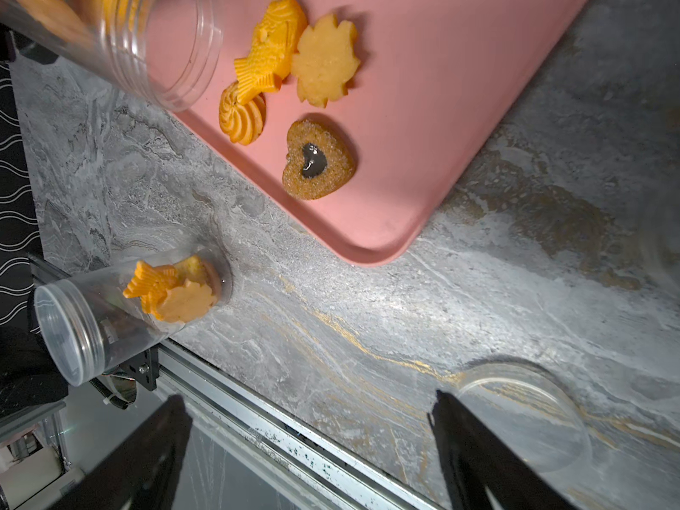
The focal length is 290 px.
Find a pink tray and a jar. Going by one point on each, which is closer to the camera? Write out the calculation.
Pink tray: pixel (451, 57), depth: about 14.3 cm
Jar: pixel (109, 312), depth: about 19.0 cm
Compare the depths: 14.3 < 19.0
Closer: pink tray
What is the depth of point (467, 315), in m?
0.17
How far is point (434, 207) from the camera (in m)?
0.16
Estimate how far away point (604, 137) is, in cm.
12.4
